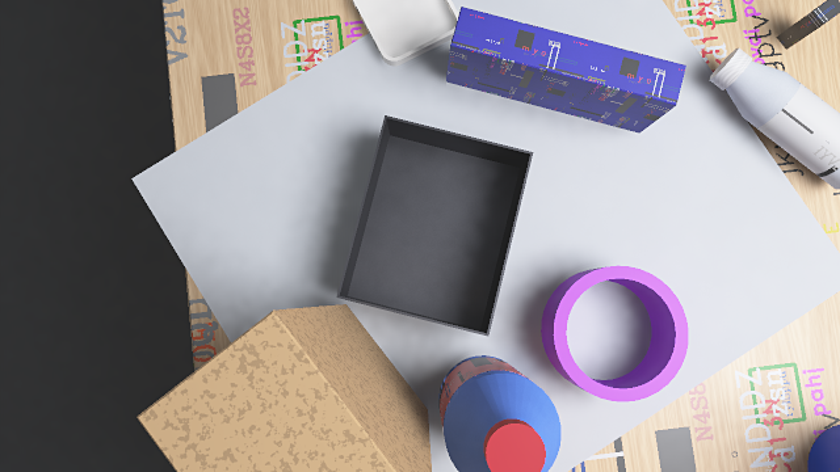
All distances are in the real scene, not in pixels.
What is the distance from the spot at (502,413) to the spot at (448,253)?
17.7 cm.

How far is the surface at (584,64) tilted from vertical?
90 deg.

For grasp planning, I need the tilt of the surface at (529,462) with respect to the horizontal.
0 deg.

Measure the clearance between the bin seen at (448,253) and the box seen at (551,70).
5.0 cm.

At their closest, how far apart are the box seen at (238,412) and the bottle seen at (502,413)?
0.9 cm.

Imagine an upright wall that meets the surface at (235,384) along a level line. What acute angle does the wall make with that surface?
90 deg.

